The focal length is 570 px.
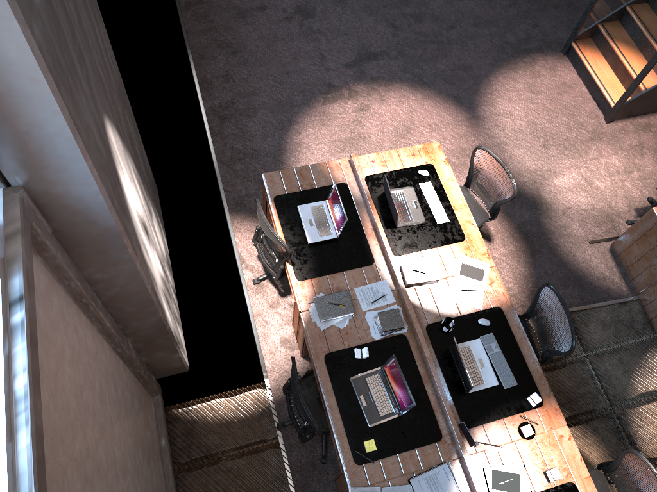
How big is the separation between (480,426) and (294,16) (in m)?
5.36

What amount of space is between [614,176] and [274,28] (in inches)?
171

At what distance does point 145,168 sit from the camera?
15.4ft

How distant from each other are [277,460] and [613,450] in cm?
294

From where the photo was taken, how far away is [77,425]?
2.47m

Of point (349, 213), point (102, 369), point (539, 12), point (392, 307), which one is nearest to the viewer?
point (102, 369)

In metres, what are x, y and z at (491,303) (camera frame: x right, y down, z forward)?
(1.36, 0.48, 4.73)

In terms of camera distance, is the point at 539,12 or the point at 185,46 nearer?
the point at 185,46

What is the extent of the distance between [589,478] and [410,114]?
4134 millimetres

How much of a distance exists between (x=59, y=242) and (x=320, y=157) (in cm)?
385

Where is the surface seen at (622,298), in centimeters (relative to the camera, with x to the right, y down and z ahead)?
(293, 53, 568)

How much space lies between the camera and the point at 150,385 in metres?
4.48

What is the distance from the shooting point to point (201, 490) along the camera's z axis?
15.0 ft

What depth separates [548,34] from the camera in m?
7.38

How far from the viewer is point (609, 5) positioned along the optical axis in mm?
6701

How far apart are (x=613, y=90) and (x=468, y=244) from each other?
10.9ft

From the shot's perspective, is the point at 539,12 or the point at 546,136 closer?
the point at 546,136

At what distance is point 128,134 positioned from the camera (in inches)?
154

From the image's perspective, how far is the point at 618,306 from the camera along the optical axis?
5.65 metres

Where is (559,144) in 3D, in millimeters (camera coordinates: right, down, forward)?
(2663, -1171, 6551)

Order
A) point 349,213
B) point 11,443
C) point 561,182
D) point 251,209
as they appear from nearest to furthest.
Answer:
point 11,443, point 349,213, point 251,209, point 561,182

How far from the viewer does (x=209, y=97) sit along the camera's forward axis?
641cm

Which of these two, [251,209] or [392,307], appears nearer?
[392,307]
